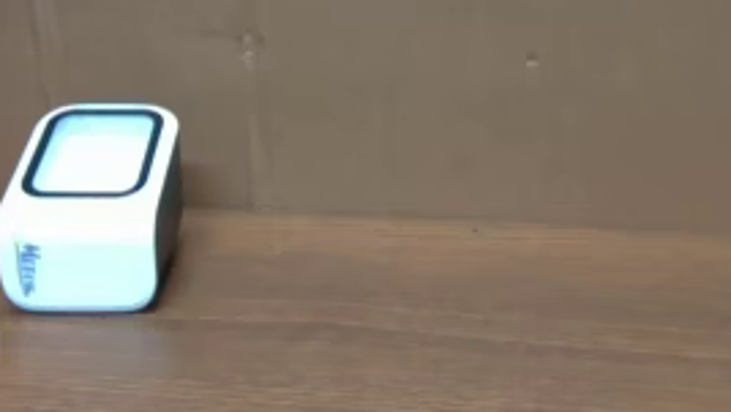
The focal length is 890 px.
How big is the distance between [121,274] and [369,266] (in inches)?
6.06

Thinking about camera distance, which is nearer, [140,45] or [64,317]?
[64,317]

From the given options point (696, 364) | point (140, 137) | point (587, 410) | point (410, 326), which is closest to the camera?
point (587, 410)

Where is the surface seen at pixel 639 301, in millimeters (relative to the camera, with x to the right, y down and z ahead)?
(165, 57, 521)

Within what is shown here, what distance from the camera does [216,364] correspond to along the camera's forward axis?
1.522 ft

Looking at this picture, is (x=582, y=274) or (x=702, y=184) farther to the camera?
(x=702, y=184)

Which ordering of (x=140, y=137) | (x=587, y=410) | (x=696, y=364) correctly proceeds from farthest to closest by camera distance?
(x=140, y=137) → (x=696, y=364) → (x=587, y=410)

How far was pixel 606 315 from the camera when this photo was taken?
19.99 inches

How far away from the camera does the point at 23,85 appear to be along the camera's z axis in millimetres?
649

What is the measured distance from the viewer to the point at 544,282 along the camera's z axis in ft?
1.788

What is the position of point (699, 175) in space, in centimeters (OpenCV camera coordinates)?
(23.1, -2.1, 60.0)

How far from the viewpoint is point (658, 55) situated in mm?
573

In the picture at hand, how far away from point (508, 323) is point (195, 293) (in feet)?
0.620

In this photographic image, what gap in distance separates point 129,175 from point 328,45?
165mm

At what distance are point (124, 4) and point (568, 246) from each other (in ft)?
1.123

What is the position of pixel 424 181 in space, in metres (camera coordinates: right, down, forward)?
(0.043, -0.017, 0.632)

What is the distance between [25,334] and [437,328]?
22.9 cm

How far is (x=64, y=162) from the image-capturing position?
20.97 inches

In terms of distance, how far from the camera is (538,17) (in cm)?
57.5

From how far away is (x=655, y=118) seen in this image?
0.589 m

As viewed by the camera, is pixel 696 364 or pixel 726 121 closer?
pixel 696 364

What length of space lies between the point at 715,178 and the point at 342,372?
0.309m

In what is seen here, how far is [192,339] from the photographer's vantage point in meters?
0.488
